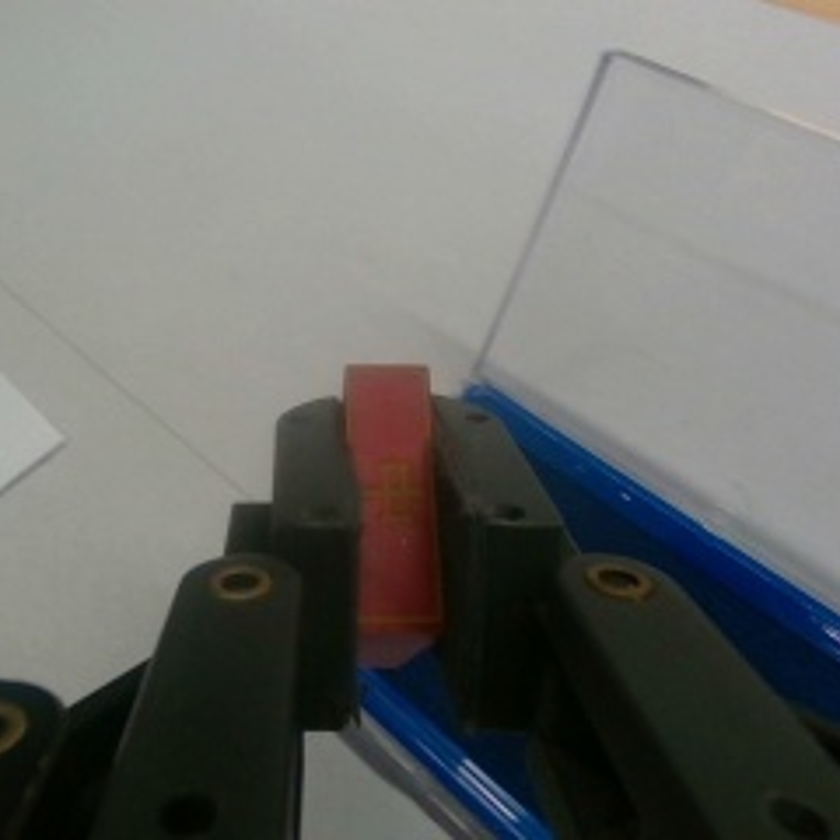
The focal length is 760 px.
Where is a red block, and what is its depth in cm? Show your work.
Pixel: (390, 411)
Endpoints: (385, 364), (402, 661)
Size in the image = √((402 - 385)² + (661 - 364)²) = 297 px
Physical size ≈ 3.9 cm
Distance = focal length · physical size / size in the image = 760 · 3.9 / 297 = 10.0 cm
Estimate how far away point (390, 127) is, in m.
0.286
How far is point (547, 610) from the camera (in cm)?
7.2
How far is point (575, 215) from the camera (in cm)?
25.3
